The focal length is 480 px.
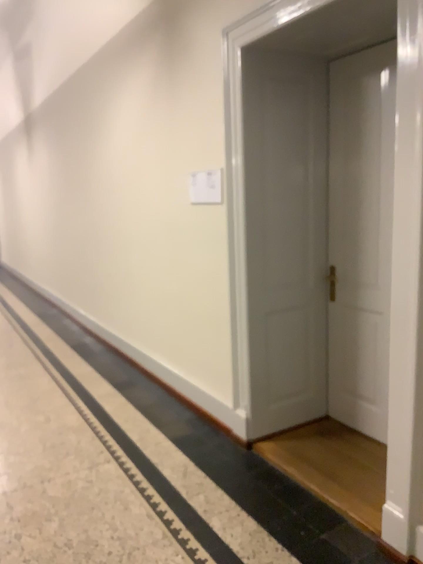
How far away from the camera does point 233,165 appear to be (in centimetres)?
281

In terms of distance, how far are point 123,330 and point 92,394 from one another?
1101mm

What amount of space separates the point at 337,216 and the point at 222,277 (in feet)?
2.69

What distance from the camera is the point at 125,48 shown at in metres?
4.09

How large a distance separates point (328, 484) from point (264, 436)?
592 millimetres

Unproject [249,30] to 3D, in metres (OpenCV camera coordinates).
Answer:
(0.20, -1.28, 2.50)

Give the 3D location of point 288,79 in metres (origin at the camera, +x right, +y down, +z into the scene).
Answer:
(0.46, -1.15, 2.80)

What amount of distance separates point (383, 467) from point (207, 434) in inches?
43.5

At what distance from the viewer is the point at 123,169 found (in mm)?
4480

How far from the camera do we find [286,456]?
2.80 meters

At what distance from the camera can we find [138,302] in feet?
14.5

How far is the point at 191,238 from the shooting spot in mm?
3408

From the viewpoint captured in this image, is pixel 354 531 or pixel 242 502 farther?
pixel 242 502

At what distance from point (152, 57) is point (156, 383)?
2.63 meters

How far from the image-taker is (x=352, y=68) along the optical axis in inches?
109

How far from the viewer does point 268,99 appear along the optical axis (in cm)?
273

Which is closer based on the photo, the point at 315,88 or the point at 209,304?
the point at 315,88

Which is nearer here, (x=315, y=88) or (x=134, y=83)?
(x=315, y=88)

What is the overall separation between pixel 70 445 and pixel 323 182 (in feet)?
7.72

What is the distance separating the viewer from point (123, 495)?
2545 millimetres

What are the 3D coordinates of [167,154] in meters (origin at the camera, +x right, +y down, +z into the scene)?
(-0.33, -0.92, 3.61)

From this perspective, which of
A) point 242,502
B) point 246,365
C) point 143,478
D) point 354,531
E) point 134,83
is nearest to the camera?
point 354,531

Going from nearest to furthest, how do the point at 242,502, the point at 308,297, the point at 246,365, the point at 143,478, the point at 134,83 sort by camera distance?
the point at 242,502 < the point at 143,478 < the point at 246,365 < the point at 308,297 < the point at 134,83
